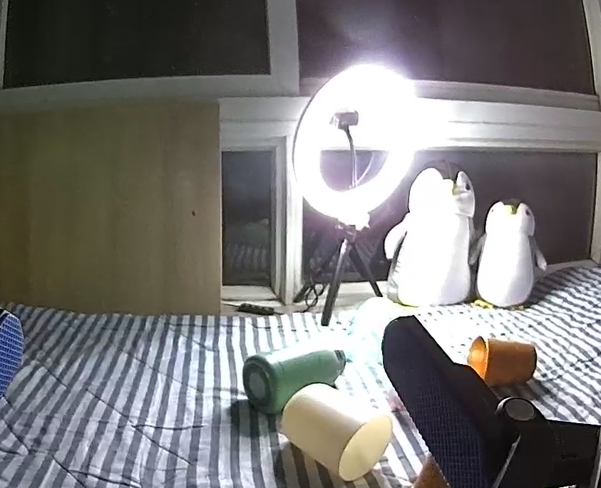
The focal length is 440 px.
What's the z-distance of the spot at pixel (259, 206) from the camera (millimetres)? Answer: 919
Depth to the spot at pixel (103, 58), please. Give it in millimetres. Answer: 775
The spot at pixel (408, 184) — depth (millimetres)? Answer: 923
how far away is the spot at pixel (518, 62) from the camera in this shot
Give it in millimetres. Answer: 932
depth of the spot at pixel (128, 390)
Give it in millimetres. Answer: 521
